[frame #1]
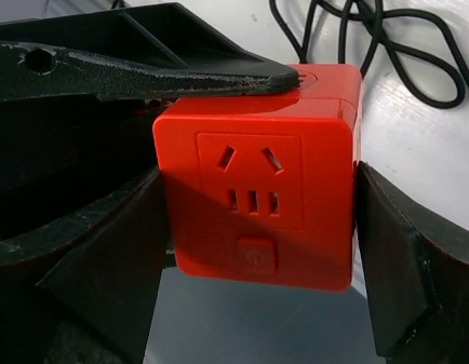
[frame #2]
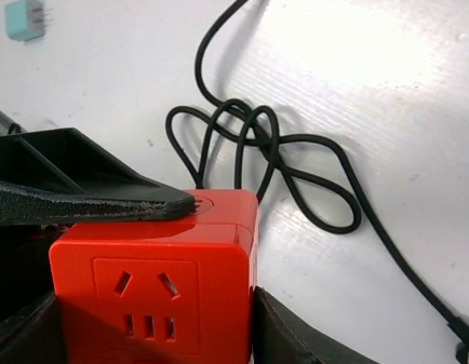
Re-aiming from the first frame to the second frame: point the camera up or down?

Up.

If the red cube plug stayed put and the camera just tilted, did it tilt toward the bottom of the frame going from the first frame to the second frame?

No.

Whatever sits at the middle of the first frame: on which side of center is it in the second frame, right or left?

Left.

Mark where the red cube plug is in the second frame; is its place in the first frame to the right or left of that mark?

Right.

